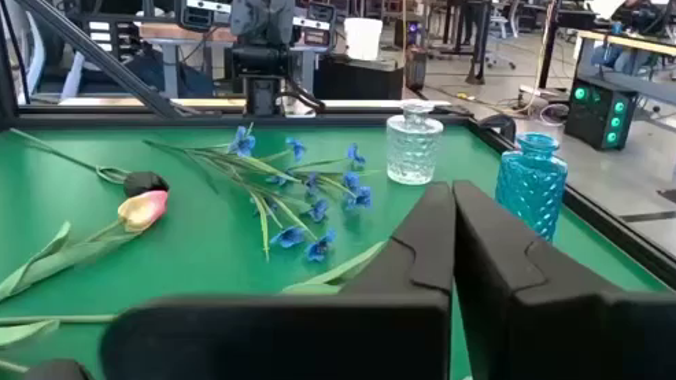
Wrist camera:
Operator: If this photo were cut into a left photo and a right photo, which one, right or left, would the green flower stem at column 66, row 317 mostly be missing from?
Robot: Right
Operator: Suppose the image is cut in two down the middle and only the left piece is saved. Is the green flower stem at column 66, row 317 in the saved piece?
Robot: Yes
